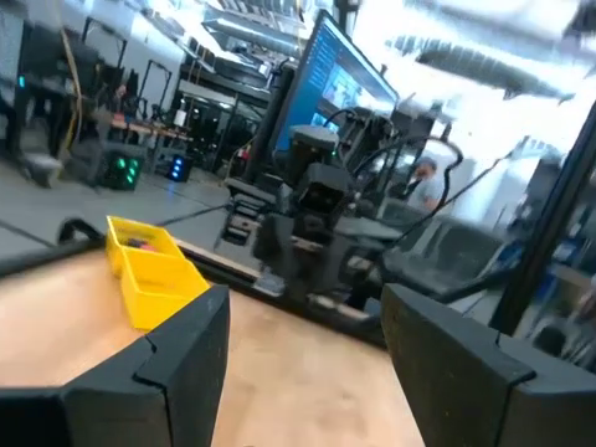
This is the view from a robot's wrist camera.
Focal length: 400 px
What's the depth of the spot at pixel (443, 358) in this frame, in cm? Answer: ~7.7 cm
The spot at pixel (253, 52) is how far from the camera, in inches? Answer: ~216.2 in
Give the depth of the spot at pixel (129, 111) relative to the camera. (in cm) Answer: ~476.7 cm
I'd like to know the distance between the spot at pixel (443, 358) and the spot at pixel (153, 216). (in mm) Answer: ~4448 mm
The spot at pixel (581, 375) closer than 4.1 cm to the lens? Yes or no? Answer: no
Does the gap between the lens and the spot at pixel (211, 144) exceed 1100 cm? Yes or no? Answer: no
